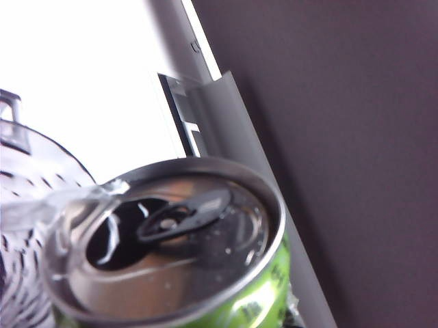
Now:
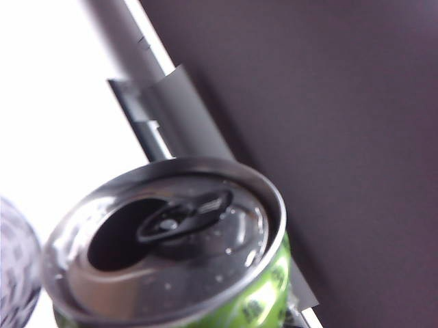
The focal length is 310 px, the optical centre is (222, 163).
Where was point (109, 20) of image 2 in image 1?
[166, 19]
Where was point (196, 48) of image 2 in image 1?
[246, 56]
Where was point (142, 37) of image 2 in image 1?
[194, 39]
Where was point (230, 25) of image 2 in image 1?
[285, 37]
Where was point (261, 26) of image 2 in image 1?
[317, 42]
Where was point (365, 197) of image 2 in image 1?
[404, 229]
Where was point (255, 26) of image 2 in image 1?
[311, 41]
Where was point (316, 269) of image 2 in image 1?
[340, 297]
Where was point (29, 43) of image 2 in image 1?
[94, 28]
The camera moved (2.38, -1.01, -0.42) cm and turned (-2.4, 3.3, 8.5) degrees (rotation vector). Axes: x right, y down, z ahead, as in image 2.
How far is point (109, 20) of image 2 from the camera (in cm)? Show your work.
In image 1: (166, 19)
Lens distortion: small
With the camera's turn undone = (166, 19) rotated by (2.4, -3.3, -8.5) degrees = (124, 12)
Shift in x = 124 - 109 = 15 px
Pixels from centre = 124 - 222 = -98 px
Depth = (focal length · move right - pixels from centre · move ahead) / shift = (310 · 2.38 - (-98) · (-0.42)) / 15 = (737.8 - 41.16) / 15 = 696.64 / 15 = 46.4 cm
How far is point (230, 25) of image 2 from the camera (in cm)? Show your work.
In image 1: (285, 37)
Lens distortion: small
With the camera's turn undone = (285, 37) rotated by (2.4, -3.3, -8.5) degrees = (247, 16)
Shift in x = 247 - 230 = 17 px
Pixels from centre = 247 - 222 = 25 px
Depth = (focal length · move right - pixels from centre · move ahead) / shift = (310 · 2.38 - 25 · (-0.42)) / 17 = (737.8 - (-10.5)) / 17 = 748.3 / 17 = 44.0 cm
